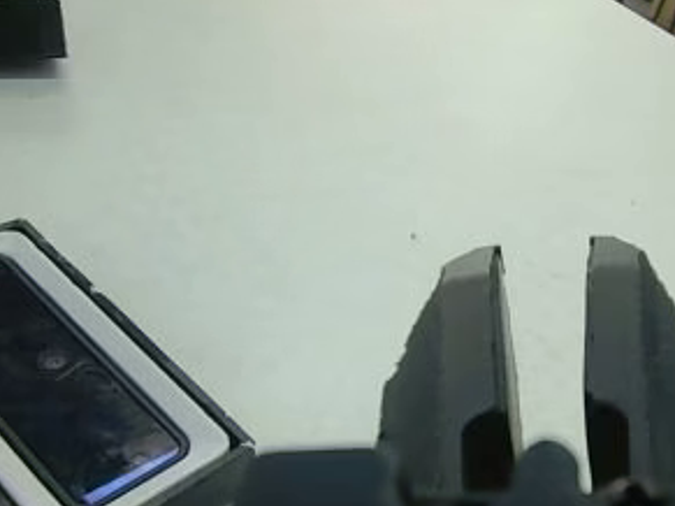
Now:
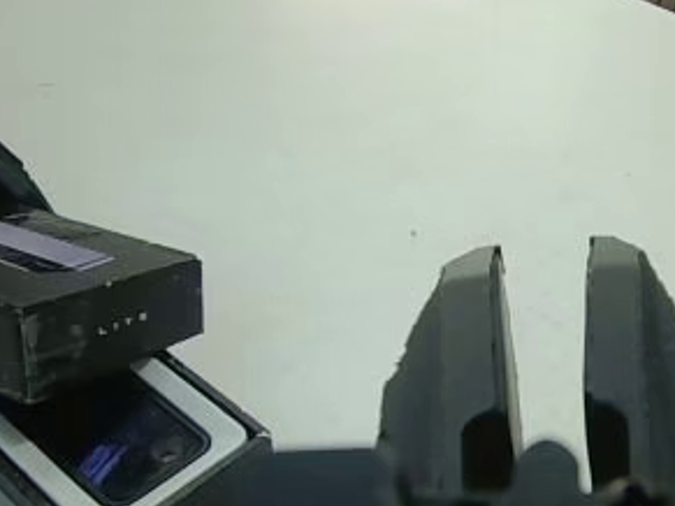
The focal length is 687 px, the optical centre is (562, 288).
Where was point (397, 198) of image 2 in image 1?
[398, 197]
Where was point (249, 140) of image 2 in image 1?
[248, 113]
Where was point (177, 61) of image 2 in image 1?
[177, 17]
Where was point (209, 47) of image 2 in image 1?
[213, 7]
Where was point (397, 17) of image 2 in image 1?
[409, 4]
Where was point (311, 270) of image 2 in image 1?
[304, 264]
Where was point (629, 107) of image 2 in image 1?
[635, 133]
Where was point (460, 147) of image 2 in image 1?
[465, 151]
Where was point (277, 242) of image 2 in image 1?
[270, 229]
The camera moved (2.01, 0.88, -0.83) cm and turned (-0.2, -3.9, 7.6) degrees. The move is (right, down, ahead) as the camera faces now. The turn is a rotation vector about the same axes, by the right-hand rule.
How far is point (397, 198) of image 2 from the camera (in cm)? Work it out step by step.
In image 1: (398, 197)
Lens distortion: small
Corrected for the turn = (398, 197) rotated by (0.2, 3.9, -7.6) degrees = (436, 215)
Parallax in x = 436 - 397 = 39 px
Pixels from centre = 436 - 562 = -126 px
Depth = (focal length * move right - pixels from centre * move ahead) / parallax = (687 * 2.01 - (-126) * (-0.83)) / 39 = (1380.87 - 104.58) / 39 = 1276.29 / 39 = 32.7 cm
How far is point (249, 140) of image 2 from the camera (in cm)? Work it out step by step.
In image 1: (248, 113)
Lens distortion: small
Corrected for the turn = (248, 113) rotated by (0.2, 3.9, -7.6) degrees = (283, 154)
Parallax in x = 283 - 249 = 34 px
Pixels from centre = 283 - 562 = -279 px
Depth = (focal length * move right - pixels from centre * move ahead) / parallax = (687 * 2.01 - (-279) * (-0.83)) / 34 = (1380.87 - 231.57) / 34 = 1149.3 / 34 = 33.8 cm
